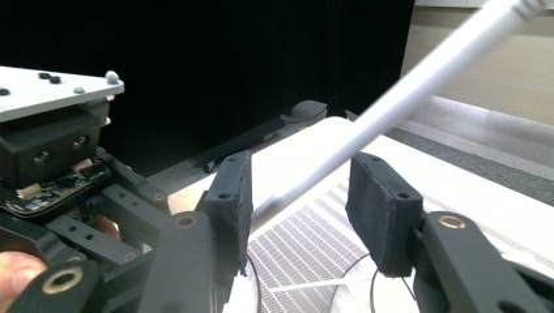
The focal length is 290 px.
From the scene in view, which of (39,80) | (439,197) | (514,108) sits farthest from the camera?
(514,108)

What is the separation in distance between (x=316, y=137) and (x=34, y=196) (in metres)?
0.456

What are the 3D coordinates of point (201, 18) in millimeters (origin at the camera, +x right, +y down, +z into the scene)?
(-300, -552, 1141)

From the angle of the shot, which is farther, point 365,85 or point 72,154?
point 365,85

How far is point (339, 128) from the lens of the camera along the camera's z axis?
567 mm

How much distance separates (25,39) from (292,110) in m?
1.221

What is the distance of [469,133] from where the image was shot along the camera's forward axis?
161.6cm

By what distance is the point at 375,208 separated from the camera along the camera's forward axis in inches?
3.16

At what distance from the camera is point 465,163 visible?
4.621 feet

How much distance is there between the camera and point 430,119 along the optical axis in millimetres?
1790

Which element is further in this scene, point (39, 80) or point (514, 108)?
point (514, 108)

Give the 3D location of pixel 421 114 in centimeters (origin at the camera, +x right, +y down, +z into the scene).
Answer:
(95.1, -27.1, 185.4)

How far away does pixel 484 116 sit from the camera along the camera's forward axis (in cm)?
174.1

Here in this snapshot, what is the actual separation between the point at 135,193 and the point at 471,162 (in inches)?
64.29

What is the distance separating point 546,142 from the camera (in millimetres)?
1463

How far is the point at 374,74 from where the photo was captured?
1.380 m

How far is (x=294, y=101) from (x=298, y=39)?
0.353 metres
